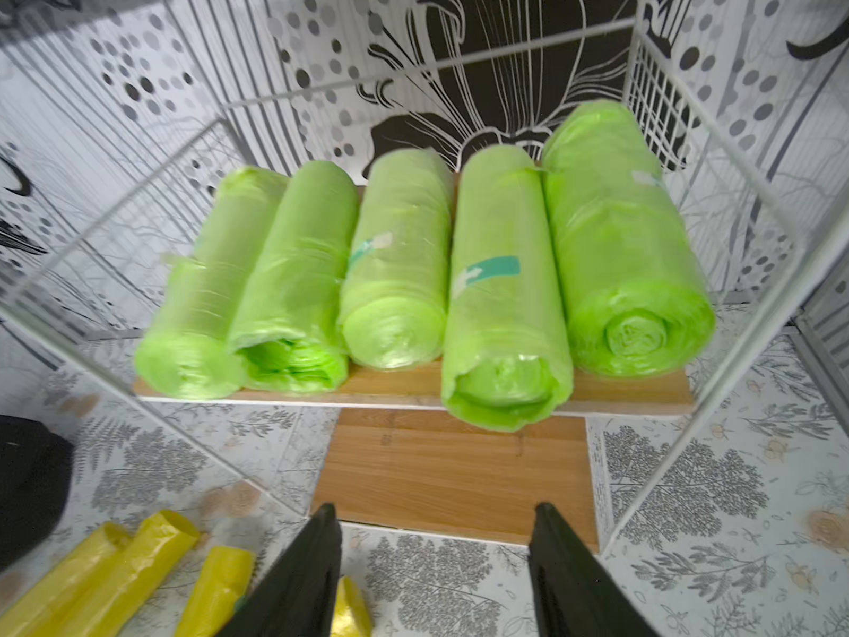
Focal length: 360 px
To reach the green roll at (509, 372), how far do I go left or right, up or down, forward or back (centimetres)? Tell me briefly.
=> Estimate: 2.6 centimeters right, 1.5 centimeters up and 4.4 centimeters forward.
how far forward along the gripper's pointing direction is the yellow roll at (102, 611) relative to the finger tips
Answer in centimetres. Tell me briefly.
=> It's 12.0 centimeters.
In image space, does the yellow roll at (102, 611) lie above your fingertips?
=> No.
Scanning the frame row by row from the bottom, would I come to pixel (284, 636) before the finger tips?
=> Yes.
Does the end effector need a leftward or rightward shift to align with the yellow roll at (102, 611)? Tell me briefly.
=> I'm going with left.
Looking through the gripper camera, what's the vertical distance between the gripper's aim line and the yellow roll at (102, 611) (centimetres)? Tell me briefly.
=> Offset is 29.2 centimeters down.
